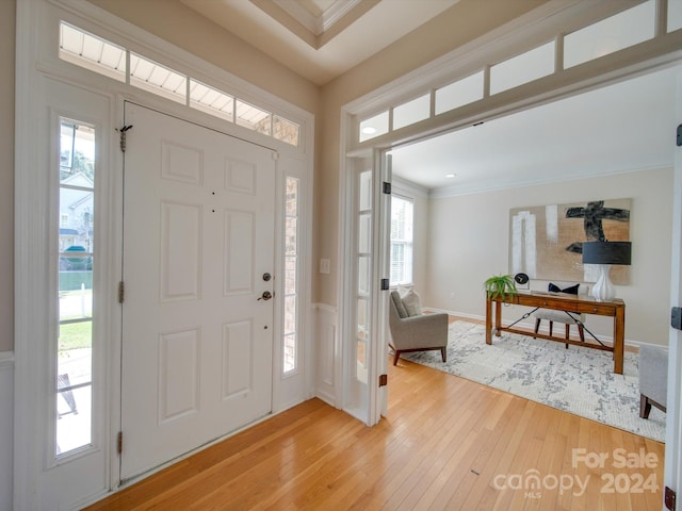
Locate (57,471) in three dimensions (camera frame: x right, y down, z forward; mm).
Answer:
(-1385, 1052, 1347)

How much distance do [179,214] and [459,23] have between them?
6.68 ft

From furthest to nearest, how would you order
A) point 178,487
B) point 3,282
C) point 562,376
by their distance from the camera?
point 562,376, point 178,487, point 3,282

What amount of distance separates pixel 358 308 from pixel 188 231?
137 centimetres

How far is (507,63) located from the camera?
1523mm

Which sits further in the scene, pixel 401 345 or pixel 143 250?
pixel 401 345

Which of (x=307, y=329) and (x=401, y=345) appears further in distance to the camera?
(x=401, y=345)

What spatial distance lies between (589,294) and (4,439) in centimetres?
598

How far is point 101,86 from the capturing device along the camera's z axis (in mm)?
1430

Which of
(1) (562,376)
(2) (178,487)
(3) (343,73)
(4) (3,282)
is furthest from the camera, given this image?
(1) (562,376)

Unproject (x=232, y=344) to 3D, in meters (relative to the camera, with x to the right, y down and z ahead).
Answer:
(-0.77, 0.64, 1.97)

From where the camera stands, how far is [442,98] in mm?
1784

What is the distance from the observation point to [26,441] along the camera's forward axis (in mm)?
1261

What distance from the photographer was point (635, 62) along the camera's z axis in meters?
1.16

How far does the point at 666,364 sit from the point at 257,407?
3.06 meters

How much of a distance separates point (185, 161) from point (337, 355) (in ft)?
5.95

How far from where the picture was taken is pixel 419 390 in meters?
2.71

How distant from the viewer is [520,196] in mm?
5113

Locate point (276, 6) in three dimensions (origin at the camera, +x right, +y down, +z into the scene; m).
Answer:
(-0.42, -1.62, 1.79)

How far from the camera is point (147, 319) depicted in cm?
160

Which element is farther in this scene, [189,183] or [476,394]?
[476,394]

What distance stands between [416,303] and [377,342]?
5.18ft

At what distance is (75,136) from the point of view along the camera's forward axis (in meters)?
1.38
